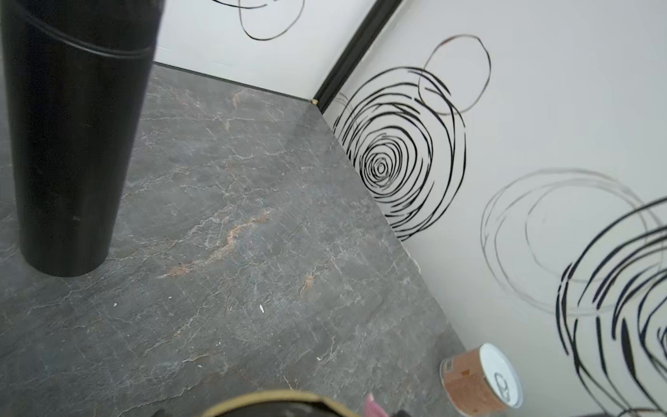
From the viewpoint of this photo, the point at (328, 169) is 59.9 cm away.
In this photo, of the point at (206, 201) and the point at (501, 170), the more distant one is the point at (501, 170).
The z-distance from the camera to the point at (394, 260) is 55.7 cm.
